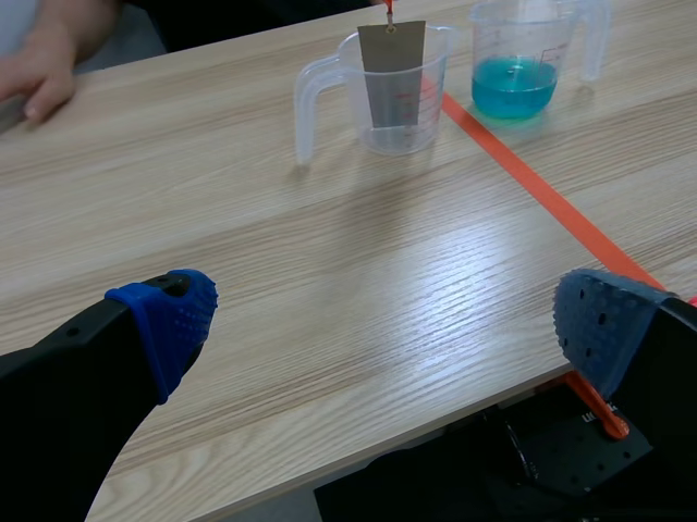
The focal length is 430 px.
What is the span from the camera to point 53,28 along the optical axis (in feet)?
1.791

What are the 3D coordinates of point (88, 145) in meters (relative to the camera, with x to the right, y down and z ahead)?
(-0.283, -0.135, 0.455)

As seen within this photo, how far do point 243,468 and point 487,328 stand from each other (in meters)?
0.165

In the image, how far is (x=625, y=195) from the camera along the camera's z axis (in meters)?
0.334

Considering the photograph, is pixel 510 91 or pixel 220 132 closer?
pixel 510 91

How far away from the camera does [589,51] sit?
41.4 cm

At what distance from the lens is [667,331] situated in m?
0.076

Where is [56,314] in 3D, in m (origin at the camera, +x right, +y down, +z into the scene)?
(-0.215, 0.033, 0.308)

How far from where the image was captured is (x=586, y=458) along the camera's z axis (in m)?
0.421

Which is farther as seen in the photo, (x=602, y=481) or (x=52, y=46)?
(x=52, y=46)

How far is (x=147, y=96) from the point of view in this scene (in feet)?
1.691

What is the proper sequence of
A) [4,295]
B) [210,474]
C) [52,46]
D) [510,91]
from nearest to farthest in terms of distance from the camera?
[210,474] < [4,295] < [510,91] < [52,46]

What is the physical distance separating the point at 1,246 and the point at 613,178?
1.696 feet

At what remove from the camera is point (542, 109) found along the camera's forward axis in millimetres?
420

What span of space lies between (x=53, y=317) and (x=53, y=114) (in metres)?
0.329

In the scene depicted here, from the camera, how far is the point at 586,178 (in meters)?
0.350

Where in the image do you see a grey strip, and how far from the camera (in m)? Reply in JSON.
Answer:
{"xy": [392, 73], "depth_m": 0.318}

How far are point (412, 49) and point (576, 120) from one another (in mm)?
187
